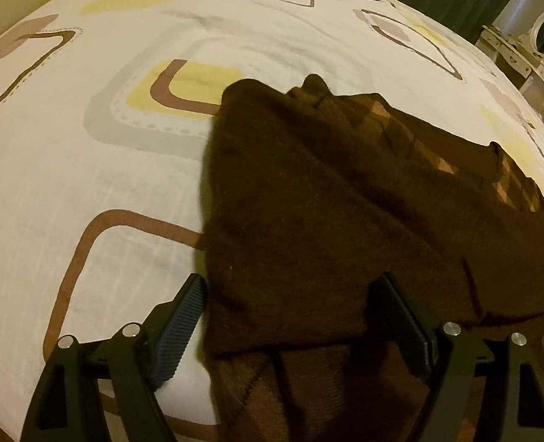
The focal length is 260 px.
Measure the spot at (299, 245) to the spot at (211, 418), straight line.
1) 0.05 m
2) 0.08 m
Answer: 2
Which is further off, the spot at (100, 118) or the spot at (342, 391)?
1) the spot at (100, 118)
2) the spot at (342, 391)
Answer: 1
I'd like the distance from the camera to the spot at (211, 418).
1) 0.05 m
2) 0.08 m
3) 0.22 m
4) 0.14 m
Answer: 2
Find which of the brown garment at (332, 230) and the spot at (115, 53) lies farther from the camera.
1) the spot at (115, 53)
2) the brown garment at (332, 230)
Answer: 1
